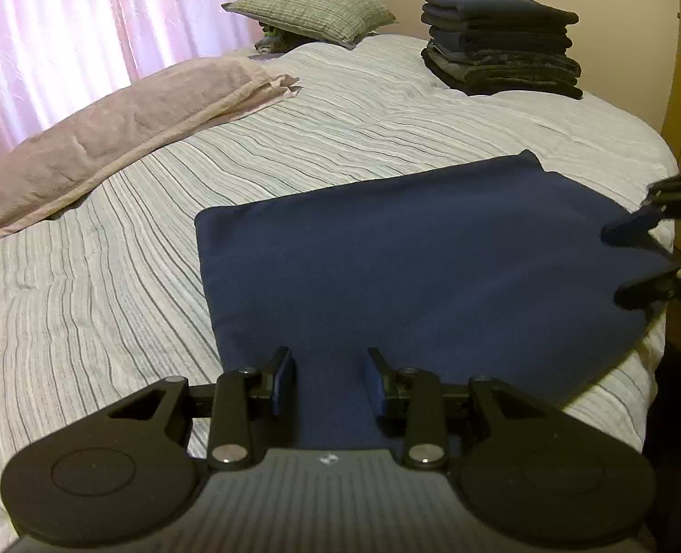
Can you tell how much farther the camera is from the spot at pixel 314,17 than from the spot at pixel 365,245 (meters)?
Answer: In this image, the spot at pixel 314,17 is behind the spot at pixel 365,245 by roughly 0.452 m.
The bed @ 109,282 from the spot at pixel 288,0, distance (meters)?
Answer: Measured point to point, the bed @ 109,282 and the spot at pixel 288,0 are 0.821 m apart.
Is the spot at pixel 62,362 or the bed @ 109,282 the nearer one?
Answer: Of the bed @ 109,282 and the spot at pixel 62,362, the one nearer the lens is the spot at pixel 62,362.
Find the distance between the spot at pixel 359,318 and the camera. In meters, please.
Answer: The z-distance from the camera to the spot at pixel 359,318 is 0.158 m.
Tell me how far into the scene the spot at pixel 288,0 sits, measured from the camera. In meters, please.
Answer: The spot at pixel 288,0 has a depth from the camera of 0.650 m.
